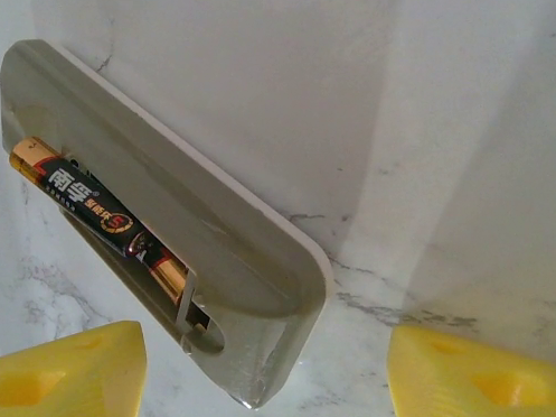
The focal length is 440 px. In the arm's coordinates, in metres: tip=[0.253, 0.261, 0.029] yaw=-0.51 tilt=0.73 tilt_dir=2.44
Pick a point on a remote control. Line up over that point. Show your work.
Remote control: pixel (187, 205)
Spot straight below the gripper: (267, 345)
Offset right in the image ≈ -0.024 m
Offset up in the image ≈ 0.026 m
Image right, in the arm's axes = (cos(yaw), sin(yaw)) = (cos(-0.51), sin(-0.51)) = (0.873, -0.488)
Image up, in the arm's axes = (-sin(yaw), cos(yaw)) = (0.488, 0.873)
Move = offset right * image right + offset up * image up = -0.024 * (0.873, -0.488) + 0.026 * (0.488, 0.873) = (-0.008, 0.034) m
New position = tip + move = (0.253, 0.261) + (-0.008, 0.034) = (0.245, 0.295) m
Distance to move = sqrt((-0.008)^2 + 0.034^2) = 0.035 m
Lined up already (within 0.02 m)? 0.035 >= 0.02, so no
